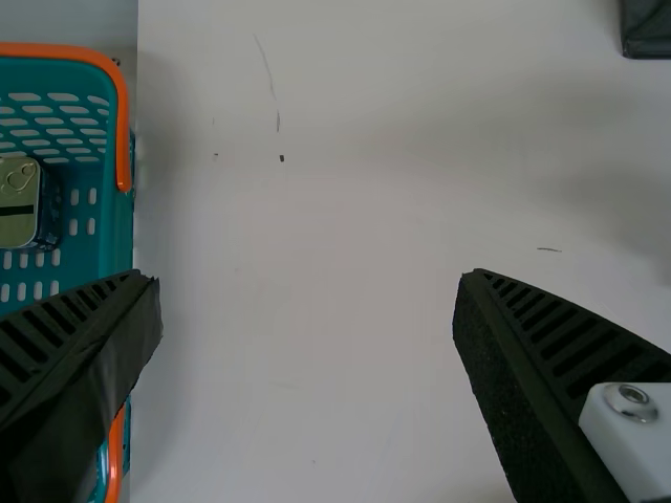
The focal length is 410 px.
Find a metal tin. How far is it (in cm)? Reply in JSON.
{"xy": [28, 189], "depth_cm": 43.4}
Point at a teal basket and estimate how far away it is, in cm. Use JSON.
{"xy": [59, 105], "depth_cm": 37.5}
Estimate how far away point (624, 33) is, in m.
0.411
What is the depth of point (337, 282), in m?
0.352
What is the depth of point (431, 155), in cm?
38.1
